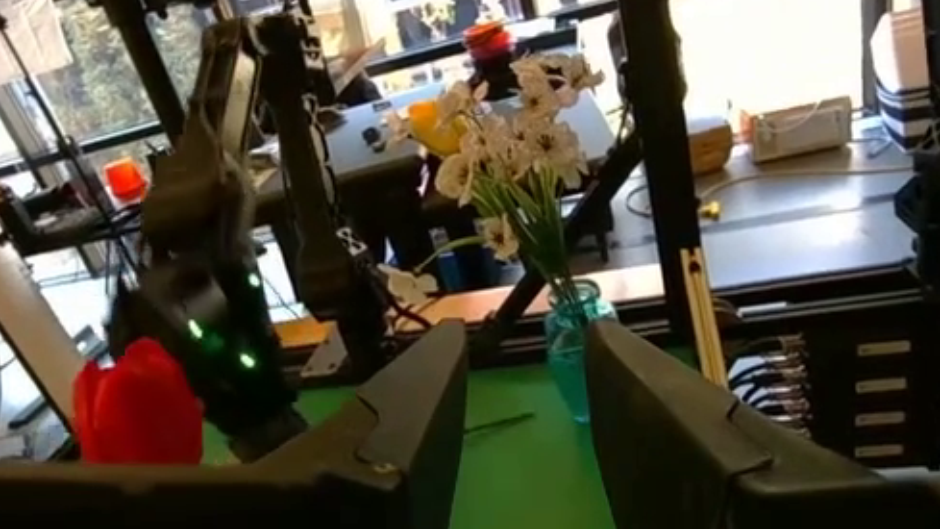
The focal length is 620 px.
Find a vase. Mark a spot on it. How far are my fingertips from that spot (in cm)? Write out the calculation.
Where the fingertips would meet: pixel (526, 355), depth ~ 11.0 cm
Vase: pixel (575, 306), depth ~ 54.8 cm
Forward = object depth - fingertip depth = 54.8 - 11.0 = 43.8 cm
Right of the fingertips ~ 8.4 cm
Down from the fingertips ~ 3.4 cm
Distance = sqrt(forward**2 + right**2 + down**2) = sqrt(43.8**2 + 8.4**2 + 3.4**2) = 44.7 cm
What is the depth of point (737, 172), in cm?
329.7
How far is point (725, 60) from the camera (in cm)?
331.2
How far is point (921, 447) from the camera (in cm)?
64.5
